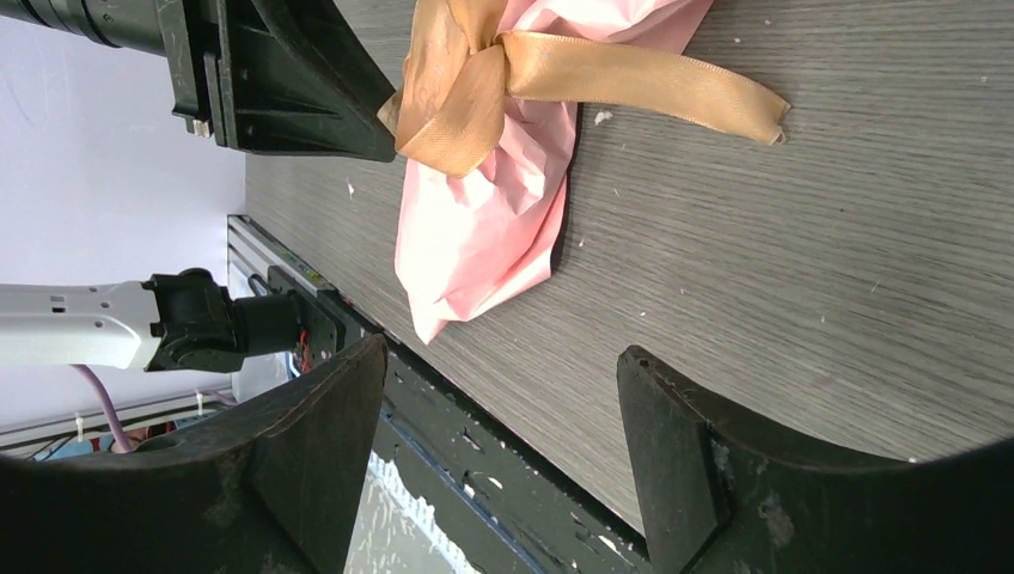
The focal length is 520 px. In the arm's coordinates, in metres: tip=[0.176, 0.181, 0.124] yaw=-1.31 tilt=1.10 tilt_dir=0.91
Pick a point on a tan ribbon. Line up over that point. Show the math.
Tan ribbon: pixel (470, 65)
Where the gripper would land: (699, 314)
Gap right in the picture ≈ -0.051 m
Gap up in the picture ≈ 0.097 m
Picture right, in the arm's axes = (cos(yaw), sin(yaw)) = (cos(-1.31), sin(-1.31)) = (0.258, -0.966)
Picture up, in the arm's axes = (-sin(yaw), cos(yaw)) = (0.966, 0.258)
Move = gap right × picture right + gap up × picture up = -0.051 × (0.258, -0.966) + 0.097 × (0.966, 0.258) = (0.081, 0.074) m
New position = tip + move = (0.176, 0.181) + (0.081, 0.074) = (0.257, 0.255) m
Length of the move = √(0.081² + 0.074²) = 0.110 m
Lined up before moving (within 0.02 m)? 0.110 ≥ 0.02, so no
